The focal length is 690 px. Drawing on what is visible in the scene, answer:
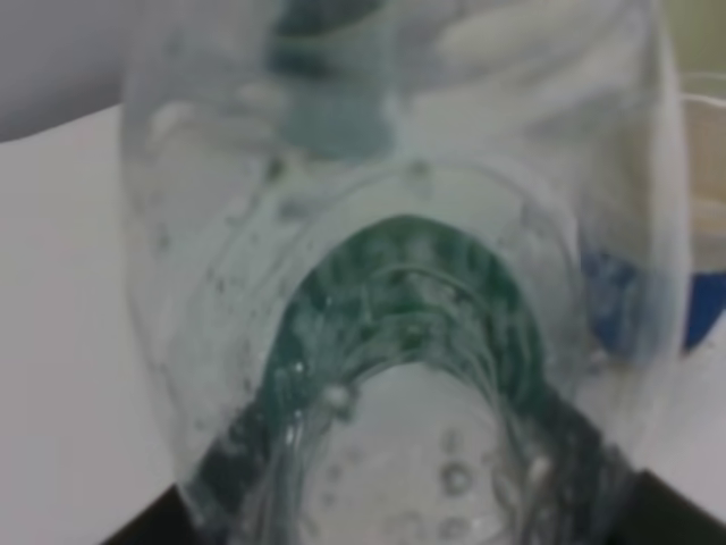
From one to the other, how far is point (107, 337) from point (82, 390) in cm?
3.2

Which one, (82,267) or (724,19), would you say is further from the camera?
(724,19)

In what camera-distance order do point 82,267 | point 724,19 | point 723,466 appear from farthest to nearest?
1. point 724,19
2. point 82,267
3. point 723,466

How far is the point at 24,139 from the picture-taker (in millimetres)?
495

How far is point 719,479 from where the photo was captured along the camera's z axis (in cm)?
25.7

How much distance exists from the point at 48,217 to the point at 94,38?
138mm

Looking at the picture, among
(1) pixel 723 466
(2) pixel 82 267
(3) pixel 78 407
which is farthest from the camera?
(2) pixel 82 267

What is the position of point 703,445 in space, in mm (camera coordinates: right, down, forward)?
(132, 69, 270)

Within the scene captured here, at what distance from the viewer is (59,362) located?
33.6 cm

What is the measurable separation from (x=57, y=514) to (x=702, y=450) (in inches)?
9.96

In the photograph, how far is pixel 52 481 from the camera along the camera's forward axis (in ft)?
0.942

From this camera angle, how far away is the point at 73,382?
1.070 feet

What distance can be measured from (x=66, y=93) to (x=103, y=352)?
0.786 feet

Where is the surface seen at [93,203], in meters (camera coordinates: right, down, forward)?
(-0.166, -0.040, 0.430)

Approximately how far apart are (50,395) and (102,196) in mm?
154

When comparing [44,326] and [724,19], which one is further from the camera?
[724,19]

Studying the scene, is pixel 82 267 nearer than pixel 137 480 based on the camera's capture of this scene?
No

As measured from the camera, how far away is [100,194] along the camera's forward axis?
0.437m

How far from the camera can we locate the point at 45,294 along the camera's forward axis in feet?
1.225

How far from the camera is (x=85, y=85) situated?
49.4 centimetres

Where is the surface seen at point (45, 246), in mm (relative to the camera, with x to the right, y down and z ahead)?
(-183, -12, 404)

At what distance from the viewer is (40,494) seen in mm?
283

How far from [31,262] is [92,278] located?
4.4 centimetres
